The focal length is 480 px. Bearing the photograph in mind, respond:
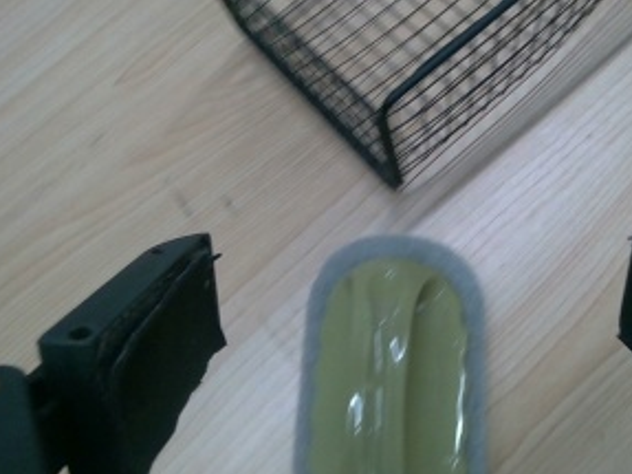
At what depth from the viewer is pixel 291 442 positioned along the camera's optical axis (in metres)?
0.224

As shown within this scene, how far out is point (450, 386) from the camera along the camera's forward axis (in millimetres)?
186

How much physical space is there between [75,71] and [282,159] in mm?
162

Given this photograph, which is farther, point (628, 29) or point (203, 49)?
point (203, 49)

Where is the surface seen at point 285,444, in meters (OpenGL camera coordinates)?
(-0.014, -0.096, -0.225)

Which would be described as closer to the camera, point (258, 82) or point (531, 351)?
point (531, 351)

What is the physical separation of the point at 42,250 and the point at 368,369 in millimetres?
210

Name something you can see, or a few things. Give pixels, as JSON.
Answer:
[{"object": "basket", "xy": [421, 62]}]

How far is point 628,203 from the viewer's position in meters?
0.212

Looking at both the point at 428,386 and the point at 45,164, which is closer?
the point at 428,386

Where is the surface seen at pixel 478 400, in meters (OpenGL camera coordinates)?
(0.072, -0.072, -0.206)

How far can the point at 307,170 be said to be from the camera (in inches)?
10.31

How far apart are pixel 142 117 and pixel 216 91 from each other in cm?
4.9

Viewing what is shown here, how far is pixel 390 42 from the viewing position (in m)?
0.270

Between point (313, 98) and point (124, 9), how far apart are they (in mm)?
160

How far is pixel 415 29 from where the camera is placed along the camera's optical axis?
0.268 metres

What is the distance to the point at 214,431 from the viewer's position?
0.773ft

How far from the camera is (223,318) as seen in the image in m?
0.250
